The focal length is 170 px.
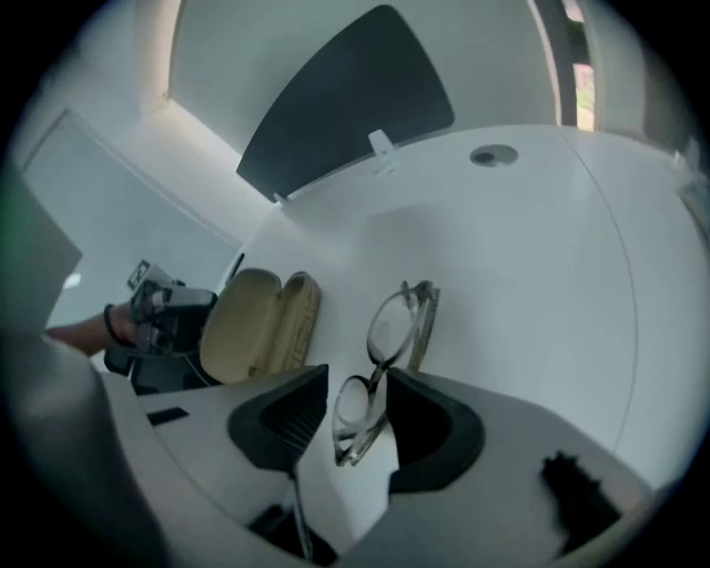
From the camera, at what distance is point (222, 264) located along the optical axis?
2.626 ft

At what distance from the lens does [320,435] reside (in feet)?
0.393

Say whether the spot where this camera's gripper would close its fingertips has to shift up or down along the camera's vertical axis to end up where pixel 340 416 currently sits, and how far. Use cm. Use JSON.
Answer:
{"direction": "down", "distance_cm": 6.1}

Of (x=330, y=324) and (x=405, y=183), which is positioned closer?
(x=330, y=324)

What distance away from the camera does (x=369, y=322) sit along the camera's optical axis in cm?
15.5

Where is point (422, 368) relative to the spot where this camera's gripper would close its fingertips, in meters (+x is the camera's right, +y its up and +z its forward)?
(0.058, -0.015, 0.009)

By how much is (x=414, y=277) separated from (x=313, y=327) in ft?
0.421

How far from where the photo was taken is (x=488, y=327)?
0.097m

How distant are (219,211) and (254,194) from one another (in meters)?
0.222

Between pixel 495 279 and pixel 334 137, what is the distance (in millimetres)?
432

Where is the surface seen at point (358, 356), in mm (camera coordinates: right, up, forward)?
(3, -68, 143)

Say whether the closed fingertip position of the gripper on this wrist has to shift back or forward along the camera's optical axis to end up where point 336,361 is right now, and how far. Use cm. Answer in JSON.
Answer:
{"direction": "forward", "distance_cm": 4.7}

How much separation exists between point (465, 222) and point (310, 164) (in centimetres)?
47.5

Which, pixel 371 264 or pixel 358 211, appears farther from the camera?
pixel 358 211

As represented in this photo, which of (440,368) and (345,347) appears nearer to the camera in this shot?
(440,368)

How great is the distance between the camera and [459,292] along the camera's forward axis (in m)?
0.121

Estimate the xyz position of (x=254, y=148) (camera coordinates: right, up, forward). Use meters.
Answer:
(-0.331, 0.438, 0.411)

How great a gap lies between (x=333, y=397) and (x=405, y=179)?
0.302 meters

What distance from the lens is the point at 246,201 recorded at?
805 mm

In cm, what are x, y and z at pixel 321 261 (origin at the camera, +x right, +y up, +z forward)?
(-5.3, 3.1, 25.3)

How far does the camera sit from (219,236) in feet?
2.484

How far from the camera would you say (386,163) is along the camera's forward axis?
0.294 m

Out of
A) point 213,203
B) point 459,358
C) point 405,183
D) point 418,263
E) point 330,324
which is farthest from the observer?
point 213,203

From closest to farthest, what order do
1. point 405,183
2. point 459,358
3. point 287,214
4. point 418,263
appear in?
point 459,358 → point 418,263 → point 405,183 → point 287,214

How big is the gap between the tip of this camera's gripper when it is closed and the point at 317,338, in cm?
8.4

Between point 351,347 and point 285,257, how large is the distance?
26.1 cm

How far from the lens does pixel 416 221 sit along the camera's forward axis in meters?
0.180
